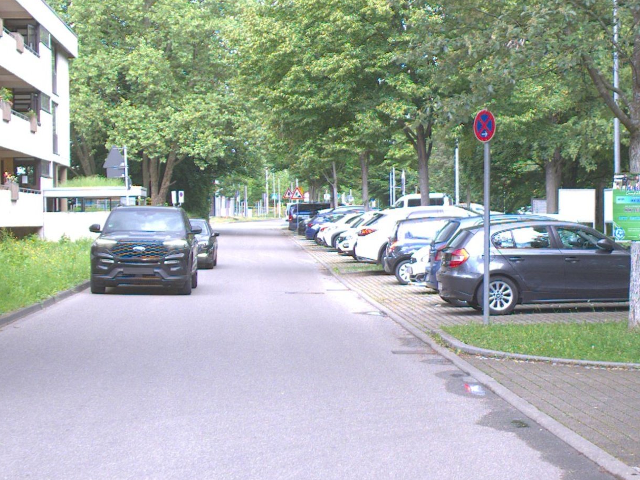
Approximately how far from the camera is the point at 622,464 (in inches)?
456

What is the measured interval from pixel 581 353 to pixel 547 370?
119 cm

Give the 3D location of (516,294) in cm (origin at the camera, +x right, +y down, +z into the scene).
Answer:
(298, 81, 2733)

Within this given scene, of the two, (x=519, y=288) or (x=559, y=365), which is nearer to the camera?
(x=559, y=365)

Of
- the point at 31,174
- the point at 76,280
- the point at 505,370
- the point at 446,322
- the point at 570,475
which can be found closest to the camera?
the point at 570,475

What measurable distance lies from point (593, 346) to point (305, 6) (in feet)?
95.9

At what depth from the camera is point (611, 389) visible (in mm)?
16732

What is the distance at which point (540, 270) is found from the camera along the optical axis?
27.3 m

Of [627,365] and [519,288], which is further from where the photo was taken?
[519,288]

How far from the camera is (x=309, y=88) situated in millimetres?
46302

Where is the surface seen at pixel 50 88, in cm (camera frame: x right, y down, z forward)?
(-1152, -644, 7733)

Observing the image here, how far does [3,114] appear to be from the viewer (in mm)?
58203

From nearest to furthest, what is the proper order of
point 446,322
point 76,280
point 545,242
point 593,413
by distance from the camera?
1. point 593,413
2. point 446,322
3. point 545,242
4. point 76,280

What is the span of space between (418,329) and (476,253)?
2.68 meters

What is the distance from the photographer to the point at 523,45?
1948cm

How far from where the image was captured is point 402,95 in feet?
151

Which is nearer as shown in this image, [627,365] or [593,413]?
[593,413]

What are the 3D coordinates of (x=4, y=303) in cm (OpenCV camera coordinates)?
(-436, 87, 2500)

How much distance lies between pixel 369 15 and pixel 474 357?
25.9 metres

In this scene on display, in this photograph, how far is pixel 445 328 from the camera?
25043 mm

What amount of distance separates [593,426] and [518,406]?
1.61 m

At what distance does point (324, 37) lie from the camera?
4690 centimetres

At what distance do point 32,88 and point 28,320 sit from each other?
1943 inches
